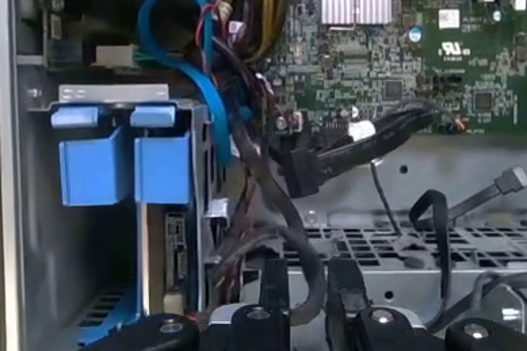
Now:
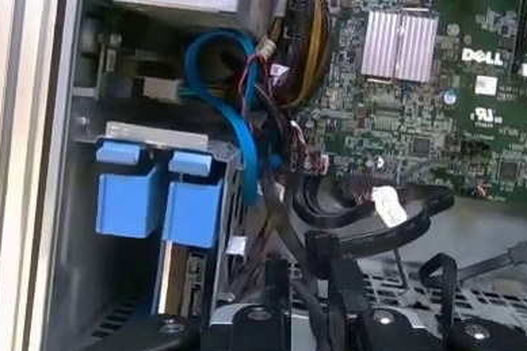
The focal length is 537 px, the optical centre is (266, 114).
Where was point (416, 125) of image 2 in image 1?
[385, 68]
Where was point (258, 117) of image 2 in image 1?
[223, 77]
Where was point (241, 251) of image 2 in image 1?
[224, 213]
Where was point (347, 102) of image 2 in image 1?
[312, 55]
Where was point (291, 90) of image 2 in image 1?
[252, 42]
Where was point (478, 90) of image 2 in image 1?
[442, 24]
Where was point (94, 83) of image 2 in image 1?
[40, 51]
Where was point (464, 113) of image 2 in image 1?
[431, 50]
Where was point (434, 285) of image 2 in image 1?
[426, 228]
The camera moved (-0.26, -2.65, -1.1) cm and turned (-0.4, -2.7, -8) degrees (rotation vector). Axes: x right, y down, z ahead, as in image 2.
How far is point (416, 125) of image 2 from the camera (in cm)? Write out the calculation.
Match in image 1: (385, 68)
Lens distortion: small
Corrected for the turn = (385, 68) rotated by (0.4, 2.7, 8) degrees = (417, 83)
Disparity in y = 83 − 125 = -42 px
Pixels from centre = 83 − 114 = -31 px
Depth = (focal length × move down − pixels from centre × move ahead) / disparity = (537 × (-2.65) − (-31) × (-1.1)) / (-42) = (-1423.05 − 34.1) / (-42) = -1457.15 / (-42) = 34.7 cm
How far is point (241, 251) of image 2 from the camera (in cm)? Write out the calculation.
Match in image 1: (224, 213)
Lens distortion: small
Corrected for the turn = (224, 213) rotated by (0.4, 2.7, 8) degrees = (236, 204)
Disparity in y = 204 − 251 = -47 px
Pixels from centre = 204 − 114 = 90 px
Depth = (focal length × move down − pixels from centre × move ahead) / disparity = (537 × (-2.65) − 90 × (-1.1)) / (-47) = (-1423.05 − (-99)) / (-47) = -1324.05 / (-47) = 28.2 cm
